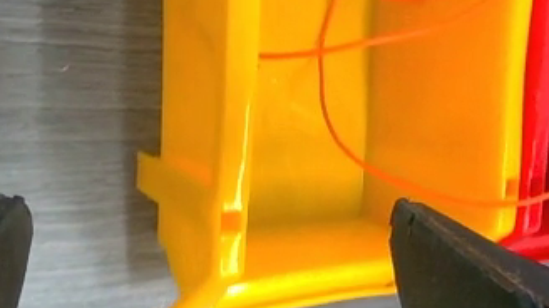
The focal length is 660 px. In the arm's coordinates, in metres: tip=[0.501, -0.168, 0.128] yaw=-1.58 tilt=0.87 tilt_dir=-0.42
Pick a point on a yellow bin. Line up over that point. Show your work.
Yellow bin: pixel (271, 218)
Going straight down, the gripper lands at: (85, 151)
Offset right in the image ≈ 0.080 m
Offset up in the image ≈ -0.033 m
Image right, in the arm's axes = (cos(yaw), sin(yaw)) = (cos(-1.58), sin(-1.58)) = (-0.009, -1.000)
Image up, in the arm's axes = (-sin(yaw), cos(yaw)) = (1.000, -0.009)
Move = offset right × image right + offset up × image up = 0.080 × (-0.009, -1.000) + (-0.033) × (1.000, -0.009) = (-0.034, -0.080) m
Goal = tip + move = (0.501, -0.168) + (-0.034, -0.080) = (0.467, -0.248) m
Distance to move = √((-0.034)² + (-0.080)²) = 0.087 m
Lined up to begin with (within 0.02 m)? 0.087 ≥ 0.02, so no
